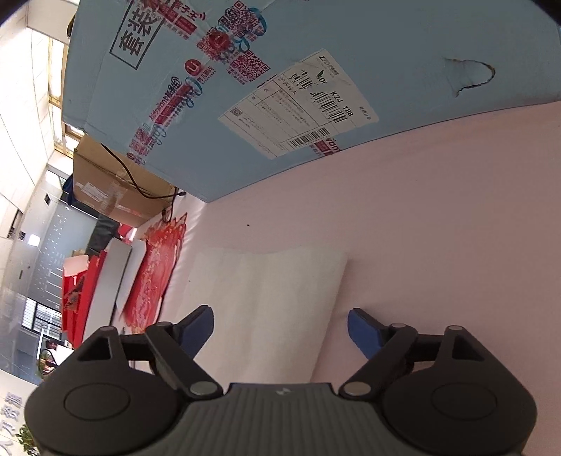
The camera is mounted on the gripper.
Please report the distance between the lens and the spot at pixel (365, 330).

About 11.0 cm

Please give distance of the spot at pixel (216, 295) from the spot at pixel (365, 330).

About 20.6 cm

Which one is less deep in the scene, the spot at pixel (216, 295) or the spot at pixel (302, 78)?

The spot at pixel (302, 78)

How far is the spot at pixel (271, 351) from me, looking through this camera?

About 19.6 cm

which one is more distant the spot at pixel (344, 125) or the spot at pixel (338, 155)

The spot at pixel (338, 155)

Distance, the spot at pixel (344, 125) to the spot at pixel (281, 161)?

About 8.8 cm

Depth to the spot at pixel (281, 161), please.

About 26.6 cm

